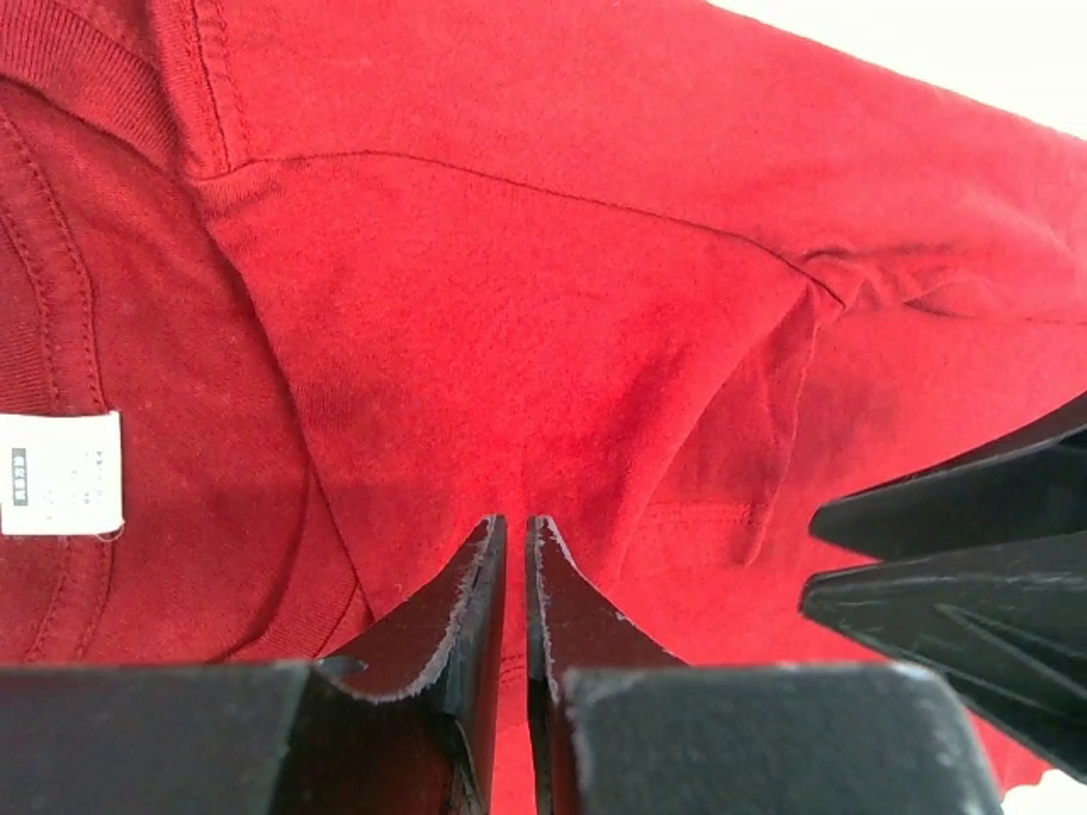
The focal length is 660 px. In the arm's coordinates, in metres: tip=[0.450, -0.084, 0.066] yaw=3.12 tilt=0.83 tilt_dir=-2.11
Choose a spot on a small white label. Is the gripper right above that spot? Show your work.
Small white label: at (60, 472)
Where the gripper would land: (444, 476)
Gap right in the image ≈ -0.088 m
Gap up in the image ≈ 0.012 m
Image right, in the arm's axes = (cos(yaw), sin(yaw)) = (cos(3.12), sin(3.12)) = (-1.000, 0.022)
Image up, in the arm's axes = (-sin(yaw), cos(yaw)) = (-0.022, -1.000)
Move = gap right × image right + gap up × image up = -0.088 × (-1.000, 0.022) + 0.012 × (-0.022, -1.000) = (0.088, -0.014) m
Goal = tip + move = (0.450, -0.084) + (0.088, -0.014) = (0.538, -0.098) m
Length of the move = √(0.088² + (-0.014)²) = 0.089 m
Lined up (within 0.02 m)? 0.089 ≥ 0.02, so no
